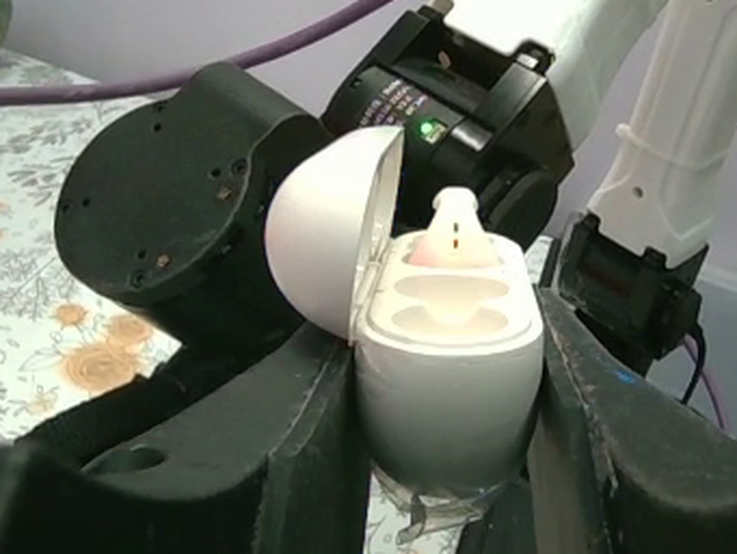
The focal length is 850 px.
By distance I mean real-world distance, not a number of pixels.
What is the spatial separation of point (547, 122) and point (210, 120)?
0.12 meters

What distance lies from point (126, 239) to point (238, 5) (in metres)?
0.69

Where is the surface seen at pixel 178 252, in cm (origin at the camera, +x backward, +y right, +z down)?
(-20.6, -4.4, -0.6)

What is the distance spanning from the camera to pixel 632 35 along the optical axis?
30.6cm

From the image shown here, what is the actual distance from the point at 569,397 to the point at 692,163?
0.40 metres

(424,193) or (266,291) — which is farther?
(424,193)

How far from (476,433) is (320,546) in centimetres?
2.2

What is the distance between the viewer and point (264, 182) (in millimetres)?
216

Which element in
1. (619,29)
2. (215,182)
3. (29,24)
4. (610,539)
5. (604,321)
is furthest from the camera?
(29,24)

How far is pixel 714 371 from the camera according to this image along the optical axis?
2.202 ft

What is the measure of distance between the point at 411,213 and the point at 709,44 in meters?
0.23

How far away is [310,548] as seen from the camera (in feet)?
0.31

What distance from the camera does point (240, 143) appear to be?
0.698ft

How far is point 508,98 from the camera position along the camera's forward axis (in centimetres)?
26.8

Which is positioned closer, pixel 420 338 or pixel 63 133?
pixel 420 338

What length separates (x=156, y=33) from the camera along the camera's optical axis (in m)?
0.89

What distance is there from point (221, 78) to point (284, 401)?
0.15 metres

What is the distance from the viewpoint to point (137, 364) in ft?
1.78

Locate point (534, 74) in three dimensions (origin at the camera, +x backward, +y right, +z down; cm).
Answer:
(-26.9, 5.4, -6.6)

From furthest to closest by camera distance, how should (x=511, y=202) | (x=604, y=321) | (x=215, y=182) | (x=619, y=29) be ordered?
(x=604, y=321), (x=619, y=29), (x=511, y=202), (x=215, y=182)

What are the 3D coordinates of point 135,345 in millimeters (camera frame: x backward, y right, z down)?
(-558, -146, 42)

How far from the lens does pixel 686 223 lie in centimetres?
47.4

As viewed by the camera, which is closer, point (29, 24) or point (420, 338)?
point (420, 338)
